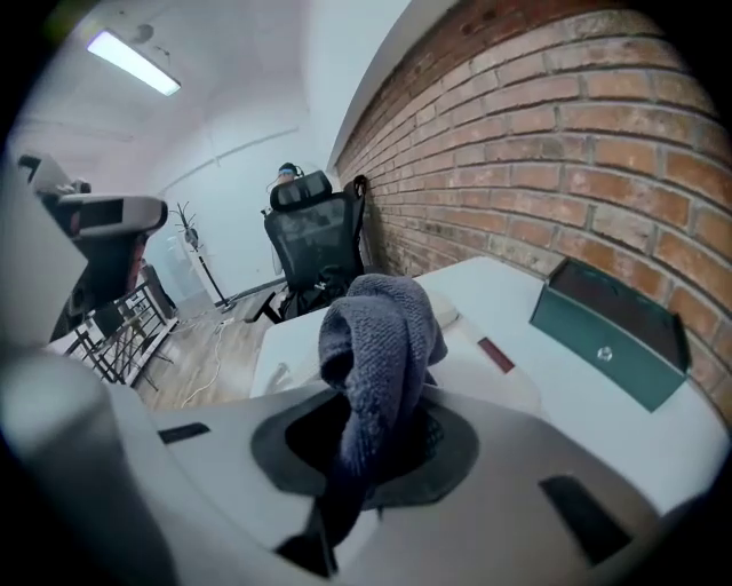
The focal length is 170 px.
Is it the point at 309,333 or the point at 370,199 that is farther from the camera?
the point at 370,199

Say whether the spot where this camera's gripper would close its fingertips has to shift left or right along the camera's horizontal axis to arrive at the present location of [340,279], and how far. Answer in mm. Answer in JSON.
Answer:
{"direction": "left", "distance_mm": 160}

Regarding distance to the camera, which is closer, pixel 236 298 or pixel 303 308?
pixel 303 308

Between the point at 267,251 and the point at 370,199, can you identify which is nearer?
the point at 370,199

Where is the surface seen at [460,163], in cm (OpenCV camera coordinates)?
(26.4, -38.2, 40.1)

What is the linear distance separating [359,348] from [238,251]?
10.248ft

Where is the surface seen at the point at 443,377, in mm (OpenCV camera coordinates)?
(61, 70, 131)

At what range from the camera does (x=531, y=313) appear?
0.237 m

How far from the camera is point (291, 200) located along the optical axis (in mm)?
875

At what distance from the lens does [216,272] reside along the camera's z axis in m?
2.305

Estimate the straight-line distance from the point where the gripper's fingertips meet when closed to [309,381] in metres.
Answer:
0.089

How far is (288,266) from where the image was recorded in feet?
3.094

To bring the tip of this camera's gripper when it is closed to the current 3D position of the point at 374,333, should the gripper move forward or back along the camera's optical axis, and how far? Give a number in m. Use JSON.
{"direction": "back", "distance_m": 0.037}

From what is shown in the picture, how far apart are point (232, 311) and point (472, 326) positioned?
10.072 ft

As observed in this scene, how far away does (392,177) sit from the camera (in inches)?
31.94

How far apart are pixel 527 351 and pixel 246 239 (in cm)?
311.6

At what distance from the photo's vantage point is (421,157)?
0.544 meters

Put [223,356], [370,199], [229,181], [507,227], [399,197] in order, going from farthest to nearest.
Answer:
[229,181]
[223,356]
[370,199]
[399,197]
[507,227]

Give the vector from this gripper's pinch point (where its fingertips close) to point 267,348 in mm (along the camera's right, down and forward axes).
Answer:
(-189, 52, 185)

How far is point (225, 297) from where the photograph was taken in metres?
2.525

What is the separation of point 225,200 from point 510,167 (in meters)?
3.140

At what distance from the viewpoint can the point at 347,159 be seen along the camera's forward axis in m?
1.478

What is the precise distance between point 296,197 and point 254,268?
2.187 m

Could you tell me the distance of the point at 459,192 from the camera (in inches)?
18.04

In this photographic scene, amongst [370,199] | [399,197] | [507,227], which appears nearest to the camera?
[507,227]

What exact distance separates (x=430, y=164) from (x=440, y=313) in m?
0.616

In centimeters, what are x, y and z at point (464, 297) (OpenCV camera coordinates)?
(19.0, 0.7, 32.1)
